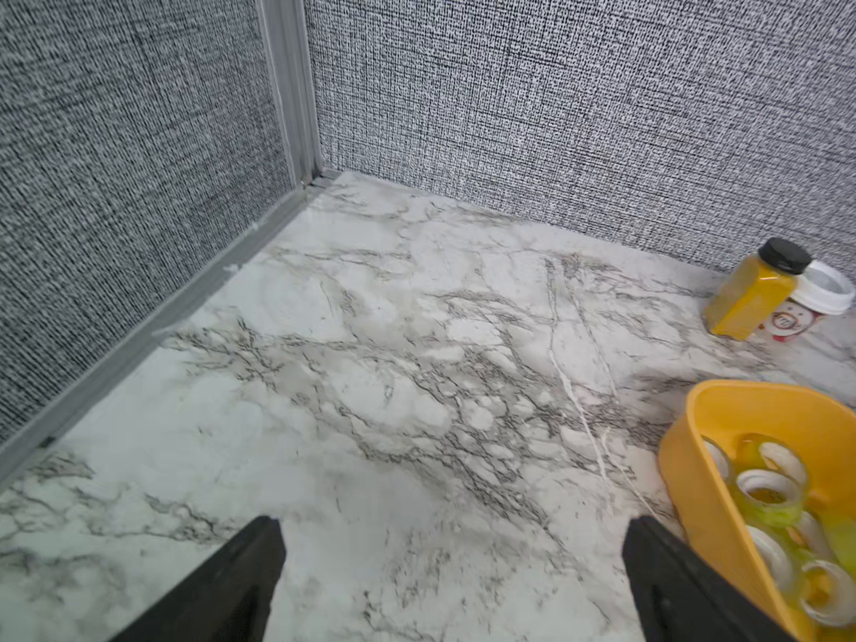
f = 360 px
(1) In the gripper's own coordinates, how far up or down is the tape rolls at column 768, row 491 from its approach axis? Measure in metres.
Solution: down by 0.145 metres
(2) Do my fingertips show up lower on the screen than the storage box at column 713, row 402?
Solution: yes
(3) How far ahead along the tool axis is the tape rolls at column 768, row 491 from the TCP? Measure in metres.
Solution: 0.134 metres
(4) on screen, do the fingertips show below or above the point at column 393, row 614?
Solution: above
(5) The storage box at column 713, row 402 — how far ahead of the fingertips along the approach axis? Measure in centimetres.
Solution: 16.3 centimetres
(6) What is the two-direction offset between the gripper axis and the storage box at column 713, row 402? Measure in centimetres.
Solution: right by 20.6 centimetres, then down by 8.6 centimetres
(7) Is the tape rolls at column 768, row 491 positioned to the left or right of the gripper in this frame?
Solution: right
